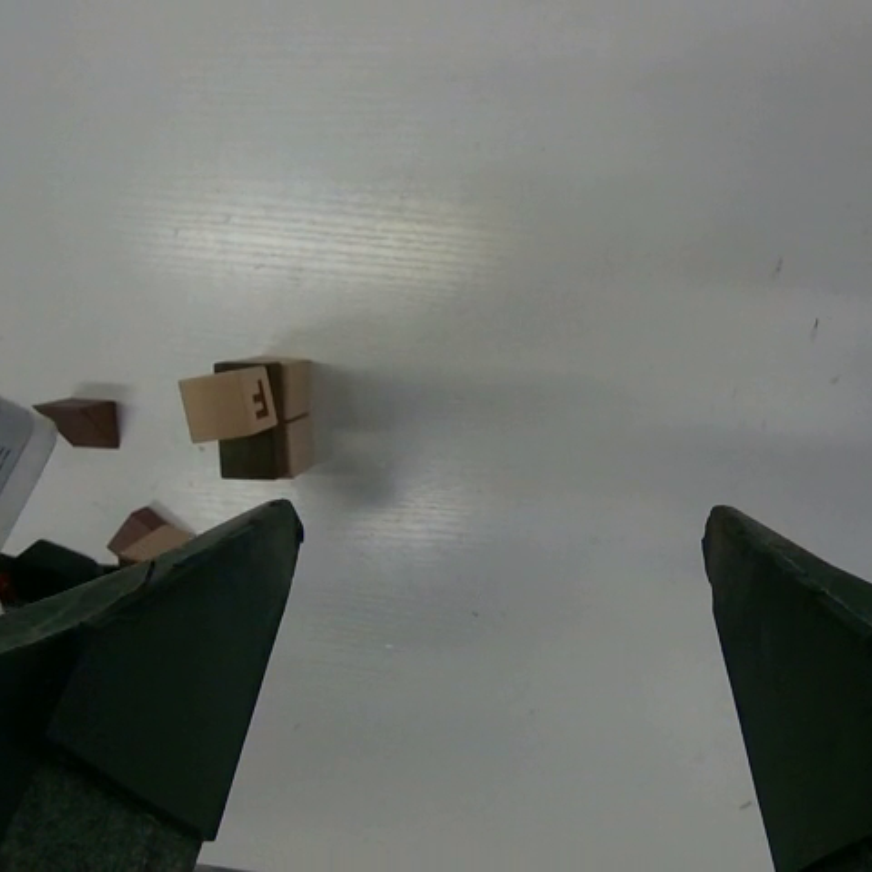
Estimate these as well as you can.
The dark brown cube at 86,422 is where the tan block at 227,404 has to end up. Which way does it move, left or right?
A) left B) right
A
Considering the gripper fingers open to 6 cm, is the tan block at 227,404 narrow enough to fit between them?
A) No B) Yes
B
